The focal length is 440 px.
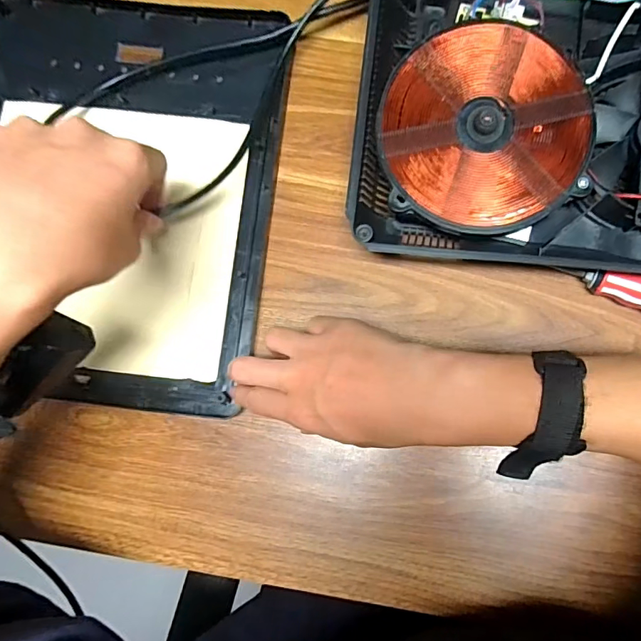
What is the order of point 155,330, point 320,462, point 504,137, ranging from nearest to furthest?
point 504,137 → point 320,462 → point 155,330

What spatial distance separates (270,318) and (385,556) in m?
0.22

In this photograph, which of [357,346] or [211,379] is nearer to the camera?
[357,346]

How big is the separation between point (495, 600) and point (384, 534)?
10.2 cm

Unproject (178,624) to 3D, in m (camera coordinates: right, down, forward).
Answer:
(-0.135, 0.297, 0.431)

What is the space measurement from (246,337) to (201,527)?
0.532 ft

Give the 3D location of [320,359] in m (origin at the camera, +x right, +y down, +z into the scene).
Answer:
(0.002, 0.027, 0.286)

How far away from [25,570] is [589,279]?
494 mm

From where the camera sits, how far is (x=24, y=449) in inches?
16.24

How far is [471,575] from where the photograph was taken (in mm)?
322

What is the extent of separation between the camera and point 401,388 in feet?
0.80

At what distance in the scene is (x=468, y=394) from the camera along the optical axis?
0.23 m

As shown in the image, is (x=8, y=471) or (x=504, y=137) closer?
(x=504, y=137)

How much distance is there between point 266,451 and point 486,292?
226 millimetres

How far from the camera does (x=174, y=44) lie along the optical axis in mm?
444

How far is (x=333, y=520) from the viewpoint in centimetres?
35.3

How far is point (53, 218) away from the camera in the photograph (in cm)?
23.9

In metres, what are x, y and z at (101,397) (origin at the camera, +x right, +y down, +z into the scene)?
(-0.181, 0.069, 0.406)

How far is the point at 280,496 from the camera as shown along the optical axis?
1.193 feet

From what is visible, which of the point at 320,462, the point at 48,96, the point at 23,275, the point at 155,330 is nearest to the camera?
the point at 23,275

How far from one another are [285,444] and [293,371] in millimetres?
98

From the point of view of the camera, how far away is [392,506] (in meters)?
0.34

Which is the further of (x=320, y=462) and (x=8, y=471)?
(x=8, y=471)
